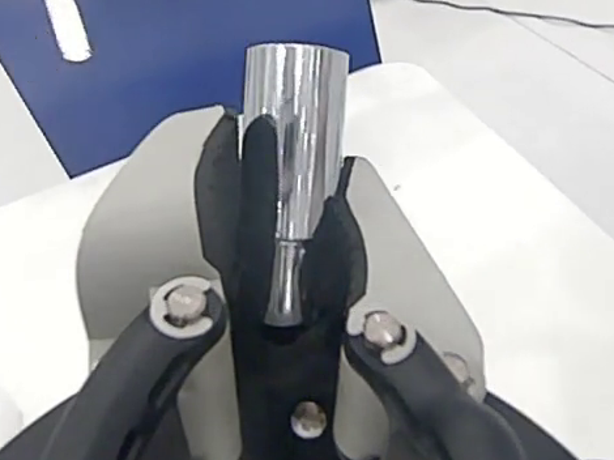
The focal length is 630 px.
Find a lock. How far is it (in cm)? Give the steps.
Position in the image: (291, 89)
Opposite edges: (276, 322), (298, 44)
Size in pixels = √((298 − 276)² + (322 − 44)²) = 279 px
True size ≈ 5.4 cm
Depth = focal length × true size ÷ size in pixels = 630 × 5.4 ÷ 279 = 12.2 cm
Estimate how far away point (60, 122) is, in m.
0.697
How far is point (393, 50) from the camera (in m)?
1.973
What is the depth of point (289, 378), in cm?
10.9
